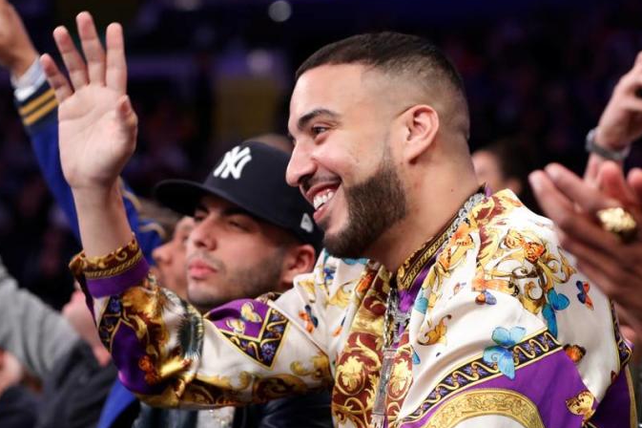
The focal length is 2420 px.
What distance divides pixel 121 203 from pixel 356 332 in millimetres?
495

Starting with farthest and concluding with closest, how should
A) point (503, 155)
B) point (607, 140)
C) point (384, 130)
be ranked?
point (503, 155) → point (607, 140) → point (384, 130)

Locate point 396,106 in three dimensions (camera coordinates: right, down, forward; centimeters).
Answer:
(13, -19, 431)

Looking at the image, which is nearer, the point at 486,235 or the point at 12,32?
the point at 486,235

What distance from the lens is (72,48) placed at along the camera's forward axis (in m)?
4.41

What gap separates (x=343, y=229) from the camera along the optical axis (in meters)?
4.23

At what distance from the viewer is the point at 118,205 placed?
4287 mm

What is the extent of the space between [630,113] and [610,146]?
21 centimetres

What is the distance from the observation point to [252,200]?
5.45 meters

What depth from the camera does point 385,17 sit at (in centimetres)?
2459

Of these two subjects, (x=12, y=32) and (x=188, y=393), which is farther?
(x=12, y=32)

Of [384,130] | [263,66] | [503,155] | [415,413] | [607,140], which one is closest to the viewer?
[415,413]

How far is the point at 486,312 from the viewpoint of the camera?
12.1 ft

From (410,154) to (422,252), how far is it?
175 millimetres

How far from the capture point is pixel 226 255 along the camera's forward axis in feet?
18.2

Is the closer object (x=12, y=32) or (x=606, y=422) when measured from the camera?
(x=606, y=422)

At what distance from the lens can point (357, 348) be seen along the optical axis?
4.39 metres

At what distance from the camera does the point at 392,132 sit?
14.0 feet

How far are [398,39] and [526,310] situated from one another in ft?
3.06

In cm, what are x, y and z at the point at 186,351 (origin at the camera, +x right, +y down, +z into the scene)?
(-25, 25, 449)

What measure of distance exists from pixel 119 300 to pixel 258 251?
127 cm

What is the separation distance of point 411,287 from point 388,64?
0.43 meters

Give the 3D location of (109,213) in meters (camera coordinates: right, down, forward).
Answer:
(-0.37, 0.00, 4.25)
